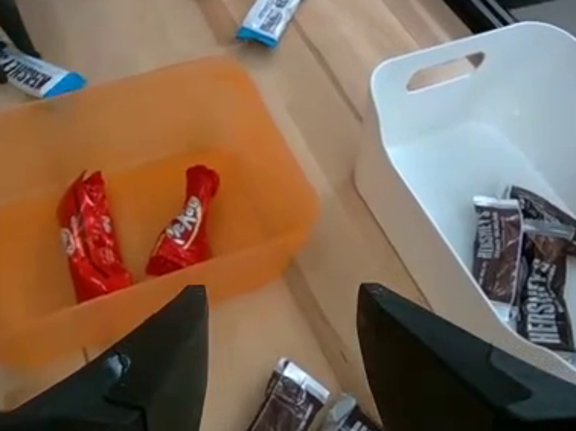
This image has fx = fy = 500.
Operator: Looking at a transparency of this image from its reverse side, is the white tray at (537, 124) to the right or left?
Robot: left
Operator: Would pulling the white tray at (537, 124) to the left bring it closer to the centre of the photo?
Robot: yes
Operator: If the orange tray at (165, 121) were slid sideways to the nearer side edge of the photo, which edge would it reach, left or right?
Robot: left
